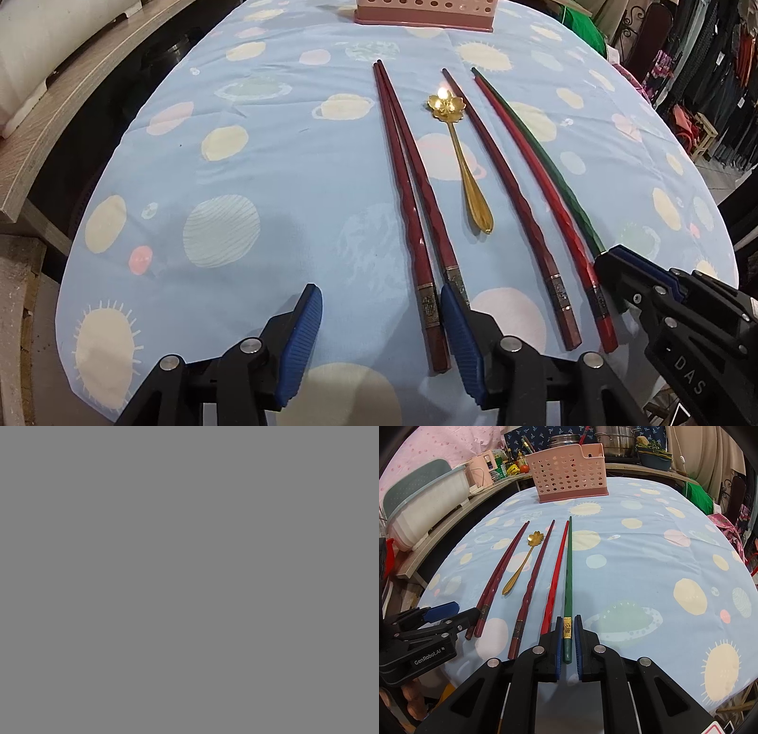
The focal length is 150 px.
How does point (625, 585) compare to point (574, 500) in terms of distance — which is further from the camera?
point (574, 500)

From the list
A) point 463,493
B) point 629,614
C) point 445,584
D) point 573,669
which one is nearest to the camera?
point 573,669

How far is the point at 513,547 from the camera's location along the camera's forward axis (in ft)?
0.727

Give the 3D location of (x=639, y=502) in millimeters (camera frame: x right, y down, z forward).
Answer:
(154, -180, 258)

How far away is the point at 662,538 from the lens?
17.7cm

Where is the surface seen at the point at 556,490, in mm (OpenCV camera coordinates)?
(-32, -238, 314)

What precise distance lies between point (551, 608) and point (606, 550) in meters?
0.102

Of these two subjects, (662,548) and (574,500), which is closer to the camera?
(662,548)

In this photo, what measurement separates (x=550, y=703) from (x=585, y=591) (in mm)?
110

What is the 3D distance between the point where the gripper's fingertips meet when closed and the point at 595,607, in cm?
2.9

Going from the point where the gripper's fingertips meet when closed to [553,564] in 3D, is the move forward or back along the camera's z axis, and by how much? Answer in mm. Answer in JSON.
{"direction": "forward", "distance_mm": 52}

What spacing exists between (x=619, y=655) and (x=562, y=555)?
135 mm

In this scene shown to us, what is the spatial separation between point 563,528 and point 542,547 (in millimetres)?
56

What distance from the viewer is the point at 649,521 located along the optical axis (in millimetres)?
207

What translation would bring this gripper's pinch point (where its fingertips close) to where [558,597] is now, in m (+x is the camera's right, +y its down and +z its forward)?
(-0.012, -0.024, 0.020)

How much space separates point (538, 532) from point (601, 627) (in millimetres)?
173

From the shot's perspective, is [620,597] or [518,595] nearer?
[620,597]

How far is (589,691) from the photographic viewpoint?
0.089 m

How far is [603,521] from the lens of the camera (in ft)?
0.741

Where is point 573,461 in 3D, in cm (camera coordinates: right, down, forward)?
(0.9, -28.0, 24.4)

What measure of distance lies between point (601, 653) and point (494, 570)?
7.29 inches

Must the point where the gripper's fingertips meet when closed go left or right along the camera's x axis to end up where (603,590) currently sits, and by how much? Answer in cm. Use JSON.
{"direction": "right", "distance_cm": 3.3}

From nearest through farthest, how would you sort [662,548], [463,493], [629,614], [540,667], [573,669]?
[540,667] → [573,669] → [629,614] → [662,548] → [463,493]

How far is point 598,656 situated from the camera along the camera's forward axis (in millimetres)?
73

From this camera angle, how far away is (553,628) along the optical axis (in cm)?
12.8

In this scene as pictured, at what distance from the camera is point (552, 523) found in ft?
0.817

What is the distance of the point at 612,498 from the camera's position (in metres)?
0.287
